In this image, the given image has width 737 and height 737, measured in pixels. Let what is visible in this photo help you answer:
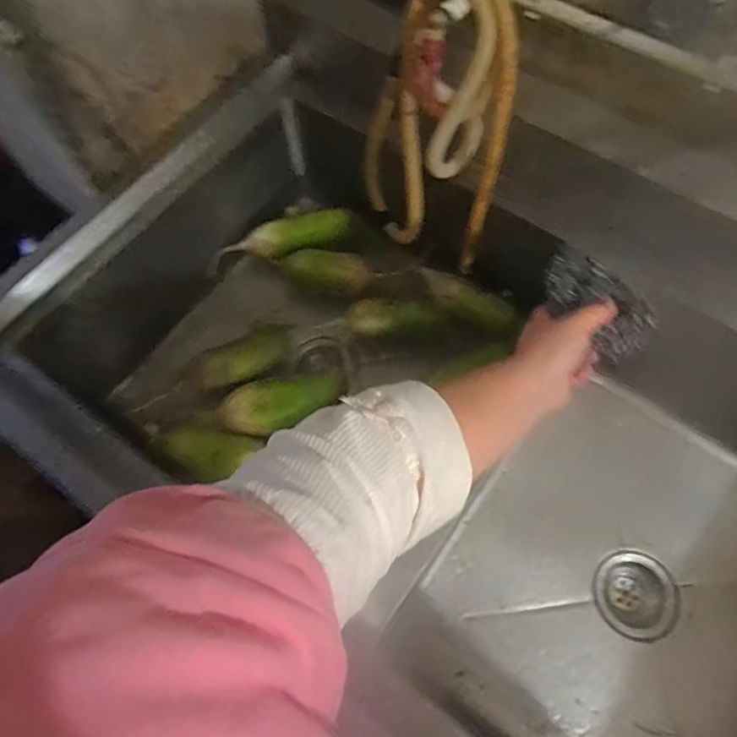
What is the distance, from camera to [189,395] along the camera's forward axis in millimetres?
814

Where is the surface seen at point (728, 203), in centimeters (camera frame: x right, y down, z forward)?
(38.1, -17.5, 57.4)

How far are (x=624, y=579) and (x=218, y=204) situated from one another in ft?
2.625

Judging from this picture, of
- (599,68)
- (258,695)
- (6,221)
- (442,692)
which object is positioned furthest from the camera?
(6,221)

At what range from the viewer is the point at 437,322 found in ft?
2.801

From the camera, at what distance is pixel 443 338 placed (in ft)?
2.824

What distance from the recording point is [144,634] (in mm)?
175

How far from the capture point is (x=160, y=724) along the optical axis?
163mm

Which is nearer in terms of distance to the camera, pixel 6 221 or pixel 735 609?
pixel 735 609

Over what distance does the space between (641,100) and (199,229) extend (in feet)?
1.919

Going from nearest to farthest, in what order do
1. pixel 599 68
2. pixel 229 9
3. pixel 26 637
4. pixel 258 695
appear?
1. pixel 26 637
2. pixel 258 695
3. pixel 599 68
4. pixel 229 9

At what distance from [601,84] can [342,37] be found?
0.468m

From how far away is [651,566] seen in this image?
0.762 metres

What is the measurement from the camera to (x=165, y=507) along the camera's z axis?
0.251 metres

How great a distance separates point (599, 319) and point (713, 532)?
464mm

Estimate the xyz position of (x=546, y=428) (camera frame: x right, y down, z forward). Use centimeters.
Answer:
(26.8, 9.1, 81.4)

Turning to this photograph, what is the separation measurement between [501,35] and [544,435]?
0.528 meters

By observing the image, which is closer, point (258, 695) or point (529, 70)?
point (258, 695)

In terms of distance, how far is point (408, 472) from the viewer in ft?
1.176

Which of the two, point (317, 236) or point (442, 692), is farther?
point (317, 236)

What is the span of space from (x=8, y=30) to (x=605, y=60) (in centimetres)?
61.5

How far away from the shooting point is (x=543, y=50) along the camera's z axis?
0.591 m

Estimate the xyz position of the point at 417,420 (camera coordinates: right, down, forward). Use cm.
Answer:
(3.4, 3.6, 37.0)
